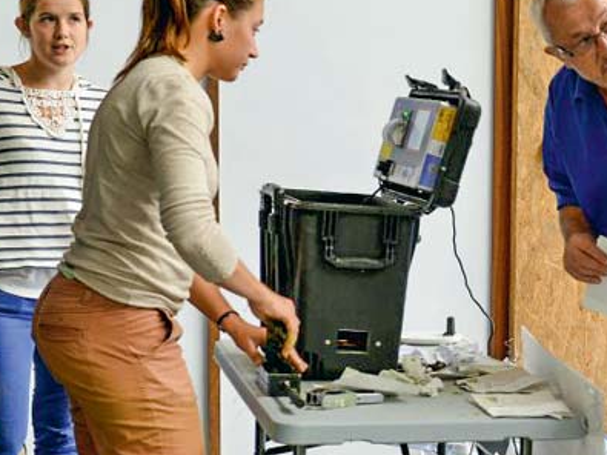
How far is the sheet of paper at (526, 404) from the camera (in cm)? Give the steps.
Edge pixels: (473, 403), (565, 404)
Real size ≈ 17.0 cm
Size in the image = √((565 − 473)² + (404 − 403)²) = 92 px
Focal length ≈ 1630 px
Depth = focal length × real size ÷ size in the image = 1630 × 17.0 ÷ 92 = 301.2 cm
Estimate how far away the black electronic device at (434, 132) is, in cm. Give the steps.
Edge pixels: (448, 70), (406, 202)
Real size ≈ 27.2 cm
Size in the image = √((448 − 406)² + (202 − 70)²) = 139 px
Depth = focal length × real size ÷ size in the image = 1630 × 27.2 ÷ 139 = 319.0 cm
